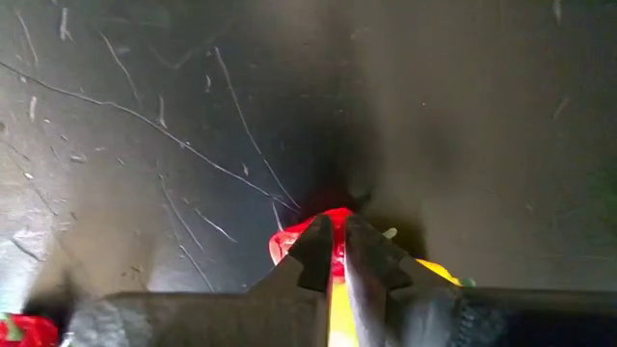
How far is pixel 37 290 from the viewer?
139 mm

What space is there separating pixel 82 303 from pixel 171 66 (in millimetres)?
116

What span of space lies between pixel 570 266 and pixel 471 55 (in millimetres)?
101

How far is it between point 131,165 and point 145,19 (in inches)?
2.08

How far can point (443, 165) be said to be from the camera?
119 millimetres

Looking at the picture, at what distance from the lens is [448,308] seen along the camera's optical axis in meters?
0.040

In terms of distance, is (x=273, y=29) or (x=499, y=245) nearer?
(x=273, y=29)

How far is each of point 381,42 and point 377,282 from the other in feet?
0.261

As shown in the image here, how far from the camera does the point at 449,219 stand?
0.127 metres

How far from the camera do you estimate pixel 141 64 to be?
10.8 cm

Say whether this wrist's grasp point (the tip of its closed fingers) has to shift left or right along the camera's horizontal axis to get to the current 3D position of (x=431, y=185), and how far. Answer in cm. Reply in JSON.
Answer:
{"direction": "right", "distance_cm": 3.7}

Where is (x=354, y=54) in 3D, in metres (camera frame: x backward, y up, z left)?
(-0.107, 0.042, -0.015)

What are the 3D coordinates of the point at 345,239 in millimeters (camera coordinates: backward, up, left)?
(-91, -18, -10)

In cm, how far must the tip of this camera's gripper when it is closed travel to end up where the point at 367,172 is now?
2.6

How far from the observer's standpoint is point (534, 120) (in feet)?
0.371

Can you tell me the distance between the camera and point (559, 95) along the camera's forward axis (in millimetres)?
110

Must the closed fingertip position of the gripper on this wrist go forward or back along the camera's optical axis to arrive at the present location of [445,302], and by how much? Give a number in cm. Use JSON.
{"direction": "back", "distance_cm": 6.8}

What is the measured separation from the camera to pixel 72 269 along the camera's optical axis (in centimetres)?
13.5

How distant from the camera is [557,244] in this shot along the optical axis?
0.424ft

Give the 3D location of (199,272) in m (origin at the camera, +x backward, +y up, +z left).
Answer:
(-0.136, -0.042, 0.049)

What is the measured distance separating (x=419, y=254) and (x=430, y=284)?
76 mm

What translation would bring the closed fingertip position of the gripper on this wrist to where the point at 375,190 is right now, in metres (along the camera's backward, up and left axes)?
(-0.013, 0.014, -0.015)

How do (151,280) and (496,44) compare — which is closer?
(496,44)
